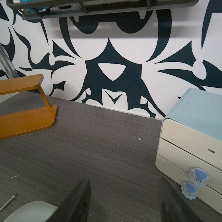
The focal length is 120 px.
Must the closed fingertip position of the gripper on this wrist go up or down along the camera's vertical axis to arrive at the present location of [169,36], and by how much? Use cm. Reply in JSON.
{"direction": "up", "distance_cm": 24.5}

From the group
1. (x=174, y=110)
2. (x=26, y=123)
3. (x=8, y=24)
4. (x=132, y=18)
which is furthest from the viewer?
(x=8, y=24)

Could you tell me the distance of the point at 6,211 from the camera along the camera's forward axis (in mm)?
294

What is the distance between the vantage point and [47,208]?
0.761 feet

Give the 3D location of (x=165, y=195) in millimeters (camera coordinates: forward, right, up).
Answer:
(74, 35, -50)

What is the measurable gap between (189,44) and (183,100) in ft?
0.581

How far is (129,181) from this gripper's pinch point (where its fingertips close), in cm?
23.2

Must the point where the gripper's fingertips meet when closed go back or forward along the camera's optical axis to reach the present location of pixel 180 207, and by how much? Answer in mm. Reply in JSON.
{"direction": "back", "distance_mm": 34}

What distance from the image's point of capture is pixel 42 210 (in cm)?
23.1

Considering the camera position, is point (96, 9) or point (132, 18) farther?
point (132, 18)

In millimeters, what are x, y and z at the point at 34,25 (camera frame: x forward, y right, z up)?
(526, -291, 309)

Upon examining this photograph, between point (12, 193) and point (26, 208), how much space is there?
0.117m

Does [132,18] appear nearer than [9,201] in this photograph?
No

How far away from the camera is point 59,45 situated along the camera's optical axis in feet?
1.709

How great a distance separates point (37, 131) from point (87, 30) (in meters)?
0.367

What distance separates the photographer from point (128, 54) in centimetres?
41.0

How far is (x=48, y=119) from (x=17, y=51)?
1.246 feet

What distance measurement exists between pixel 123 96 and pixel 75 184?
321 millimetres

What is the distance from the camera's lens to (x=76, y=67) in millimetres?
536

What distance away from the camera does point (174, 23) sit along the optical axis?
310 mm

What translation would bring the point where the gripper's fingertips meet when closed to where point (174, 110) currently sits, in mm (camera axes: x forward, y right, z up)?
(133, 110, 52)

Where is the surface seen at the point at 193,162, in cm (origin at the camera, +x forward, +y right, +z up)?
(21.3, 15.4, -9.0)

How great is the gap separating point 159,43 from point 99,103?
341mm

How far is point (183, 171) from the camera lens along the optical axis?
241 mm

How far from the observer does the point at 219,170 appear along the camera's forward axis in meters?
0.181

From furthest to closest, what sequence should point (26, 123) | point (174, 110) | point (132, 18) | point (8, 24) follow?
point (8, 24) > point (26, 123) > point (132, 18) > point (174, 110)
